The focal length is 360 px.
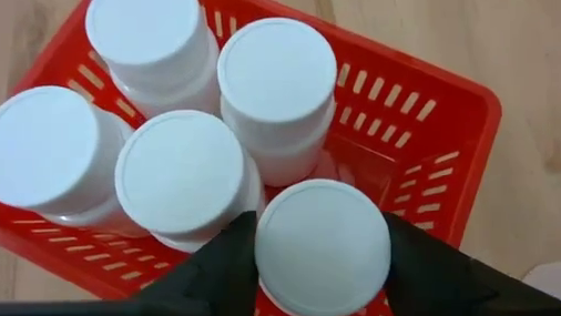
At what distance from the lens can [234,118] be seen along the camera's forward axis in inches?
4.19

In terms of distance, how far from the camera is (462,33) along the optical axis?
19.5cm

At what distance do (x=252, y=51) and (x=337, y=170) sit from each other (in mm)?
83

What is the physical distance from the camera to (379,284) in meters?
0.086

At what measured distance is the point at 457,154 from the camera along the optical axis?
4.91 inches

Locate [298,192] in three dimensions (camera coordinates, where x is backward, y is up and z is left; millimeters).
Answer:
(-91, -9, -5)

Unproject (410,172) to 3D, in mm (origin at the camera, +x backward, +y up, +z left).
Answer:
(-154, -6, -56)

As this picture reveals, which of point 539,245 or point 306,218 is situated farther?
point 539,245

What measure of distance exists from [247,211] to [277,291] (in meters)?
0.028

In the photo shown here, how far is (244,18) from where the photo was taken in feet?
0.454

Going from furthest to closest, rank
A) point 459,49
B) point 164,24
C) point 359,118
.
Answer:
1. point 459,49
2. point 359,118
3. point 164,24

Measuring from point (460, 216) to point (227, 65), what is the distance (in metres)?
0.083

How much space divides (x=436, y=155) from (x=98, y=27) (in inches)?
4.95

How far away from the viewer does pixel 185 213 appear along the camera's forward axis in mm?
92

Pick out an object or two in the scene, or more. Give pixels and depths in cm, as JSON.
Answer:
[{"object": "capped pill bottle", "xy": [323, 247], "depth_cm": 8.7}, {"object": "red basket", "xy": [458, 129], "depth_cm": 12.9}]

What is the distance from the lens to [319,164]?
0.557ft

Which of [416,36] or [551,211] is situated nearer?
[551,211]

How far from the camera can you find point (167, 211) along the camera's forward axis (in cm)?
9.2
